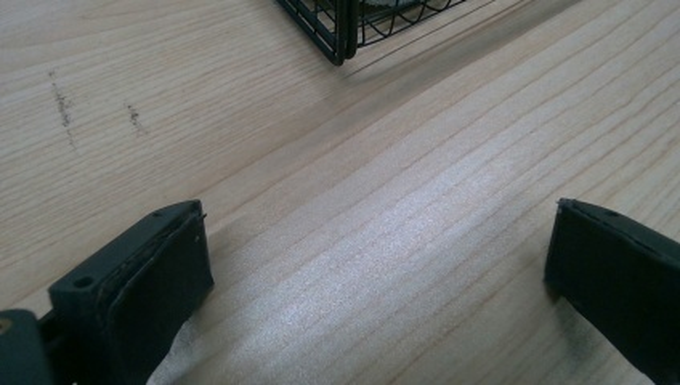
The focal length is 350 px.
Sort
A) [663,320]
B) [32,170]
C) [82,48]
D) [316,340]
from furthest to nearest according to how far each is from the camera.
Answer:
[82,48] → [32,170] → [316,340] → [663,320]

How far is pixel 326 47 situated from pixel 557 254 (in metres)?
0.097

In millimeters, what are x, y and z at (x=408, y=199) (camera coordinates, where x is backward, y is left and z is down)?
(-107, -21, 2)

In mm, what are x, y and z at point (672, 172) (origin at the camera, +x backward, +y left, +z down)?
(-110, -106, -6)

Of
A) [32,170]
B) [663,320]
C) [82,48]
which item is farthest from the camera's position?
[82,48]

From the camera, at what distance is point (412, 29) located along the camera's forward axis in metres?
0.141

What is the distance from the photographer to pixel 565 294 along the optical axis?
8.5 centimetres

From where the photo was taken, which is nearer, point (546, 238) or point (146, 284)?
point (146, 284)

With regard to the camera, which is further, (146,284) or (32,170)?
(32,170)

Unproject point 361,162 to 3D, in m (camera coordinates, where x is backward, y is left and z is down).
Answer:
(-0.113, -0.007, -0.010)

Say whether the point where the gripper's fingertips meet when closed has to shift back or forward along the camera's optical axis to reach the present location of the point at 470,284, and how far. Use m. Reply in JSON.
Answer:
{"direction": "back", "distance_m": 0.018}

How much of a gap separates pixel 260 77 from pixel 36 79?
0.085 meters

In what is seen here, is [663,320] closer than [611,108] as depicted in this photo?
Yes

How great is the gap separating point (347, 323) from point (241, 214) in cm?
4.5

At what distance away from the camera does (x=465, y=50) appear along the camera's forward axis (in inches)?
5.35

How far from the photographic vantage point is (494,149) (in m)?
0.115

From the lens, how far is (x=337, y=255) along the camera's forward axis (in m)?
0.100

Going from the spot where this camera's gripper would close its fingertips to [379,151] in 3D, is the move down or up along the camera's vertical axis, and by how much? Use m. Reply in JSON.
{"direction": "up", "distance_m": 0.021}

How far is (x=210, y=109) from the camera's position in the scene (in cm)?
12.3

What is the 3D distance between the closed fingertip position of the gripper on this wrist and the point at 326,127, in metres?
0.034

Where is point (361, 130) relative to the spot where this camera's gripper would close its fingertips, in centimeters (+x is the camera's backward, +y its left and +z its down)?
(-0.5, 0.2, -2.9)

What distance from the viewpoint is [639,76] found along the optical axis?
0.423ft

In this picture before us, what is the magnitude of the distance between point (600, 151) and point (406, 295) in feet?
0.270

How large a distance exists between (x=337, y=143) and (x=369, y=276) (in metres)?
0.045

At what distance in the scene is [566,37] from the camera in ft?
0.455

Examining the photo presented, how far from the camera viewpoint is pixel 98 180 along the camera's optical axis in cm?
11.1

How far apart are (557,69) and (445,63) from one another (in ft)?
0.139
